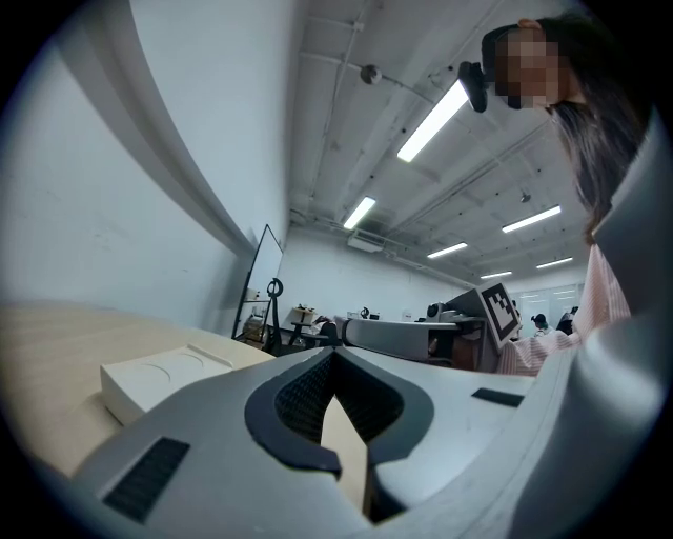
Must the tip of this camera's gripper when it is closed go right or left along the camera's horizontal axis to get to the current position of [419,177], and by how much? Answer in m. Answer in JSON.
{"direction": "right", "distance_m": 1.473}

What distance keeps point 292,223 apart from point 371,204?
7.943 ft

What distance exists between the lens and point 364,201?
2.627 m

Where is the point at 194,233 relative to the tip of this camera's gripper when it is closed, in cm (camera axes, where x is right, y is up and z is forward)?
(-100.5, 27.8, 78.6)

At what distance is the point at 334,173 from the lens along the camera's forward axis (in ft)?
8.526

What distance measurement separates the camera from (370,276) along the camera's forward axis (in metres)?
4.552

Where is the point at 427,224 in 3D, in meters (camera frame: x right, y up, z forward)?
(2.435, 1.050, 3.734)

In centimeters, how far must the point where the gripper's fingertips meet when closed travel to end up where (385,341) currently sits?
4.2

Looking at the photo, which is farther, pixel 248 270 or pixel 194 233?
pixel 248 270

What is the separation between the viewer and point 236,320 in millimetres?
1401

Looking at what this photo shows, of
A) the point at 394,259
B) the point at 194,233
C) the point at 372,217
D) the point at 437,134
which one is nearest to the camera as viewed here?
the point at 194,233

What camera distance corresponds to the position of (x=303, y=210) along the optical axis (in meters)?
3.587

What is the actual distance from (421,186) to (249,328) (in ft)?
14.394

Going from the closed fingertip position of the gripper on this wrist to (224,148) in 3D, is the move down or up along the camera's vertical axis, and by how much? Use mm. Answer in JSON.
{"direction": "up", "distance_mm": 752}

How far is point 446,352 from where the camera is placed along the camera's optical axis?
0.390 ft

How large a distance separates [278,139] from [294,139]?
61.9 centimetres

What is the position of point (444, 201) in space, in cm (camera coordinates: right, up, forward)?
(211.2, 121.7, 256.9)

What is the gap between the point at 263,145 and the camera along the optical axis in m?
1.190

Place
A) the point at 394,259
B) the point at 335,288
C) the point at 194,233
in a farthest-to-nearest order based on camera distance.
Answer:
the point at 394,259, the point at 335,288, the point at 194,233

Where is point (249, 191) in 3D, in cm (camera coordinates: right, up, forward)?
(-78.5, 68.5, 129.0)

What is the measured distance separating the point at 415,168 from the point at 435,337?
2963mm

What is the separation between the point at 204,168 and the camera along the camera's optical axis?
622mm

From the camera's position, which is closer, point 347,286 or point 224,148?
point 224,148

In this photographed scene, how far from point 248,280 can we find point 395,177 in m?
2.791

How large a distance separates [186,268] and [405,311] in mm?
5168

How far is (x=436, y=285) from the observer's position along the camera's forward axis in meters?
5.132
